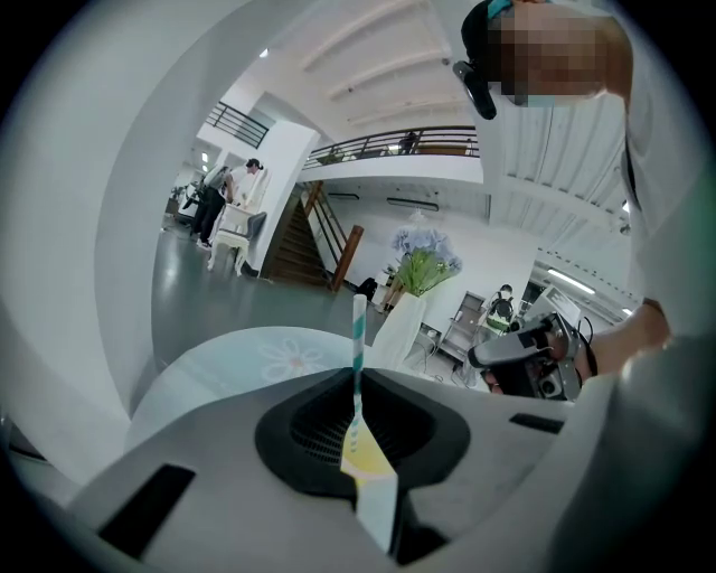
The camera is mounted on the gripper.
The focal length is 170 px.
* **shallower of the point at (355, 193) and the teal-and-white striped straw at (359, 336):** The teal-and-white striped straw at (359, 336).
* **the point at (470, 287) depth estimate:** 2.7 m.
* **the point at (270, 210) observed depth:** 1.9 m.
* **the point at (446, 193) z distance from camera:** 2.6 m.
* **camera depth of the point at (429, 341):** 2.7 m.
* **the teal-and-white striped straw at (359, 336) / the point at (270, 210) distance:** 2.3 m.
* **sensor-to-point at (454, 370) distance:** 2.3 m.
